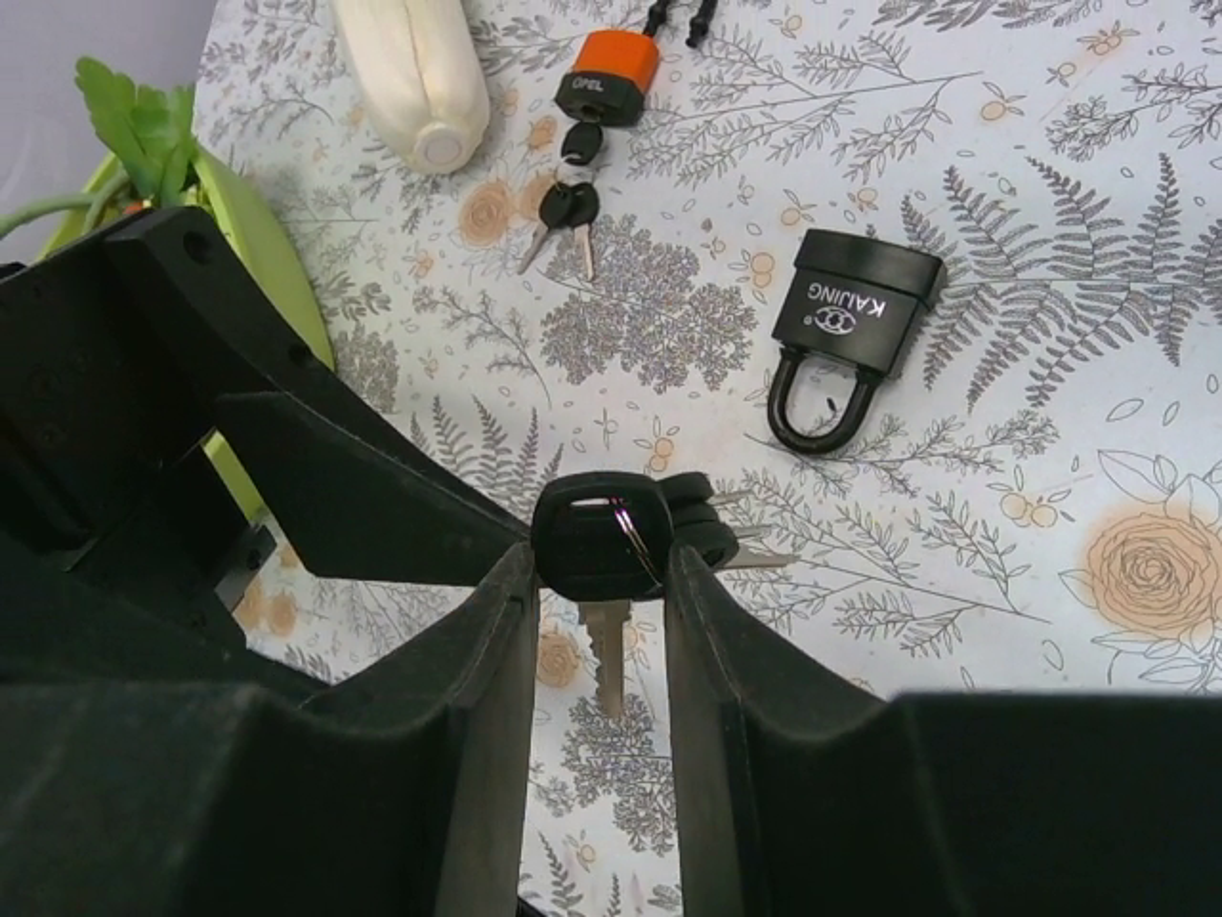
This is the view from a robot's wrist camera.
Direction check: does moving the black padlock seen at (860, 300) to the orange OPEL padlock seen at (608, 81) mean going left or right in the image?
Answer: left
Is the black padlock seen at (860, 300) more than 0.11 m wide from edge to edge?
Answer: No.
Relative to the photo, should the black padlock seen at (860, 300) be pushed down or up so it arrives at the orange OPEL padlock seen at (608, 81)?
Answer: up
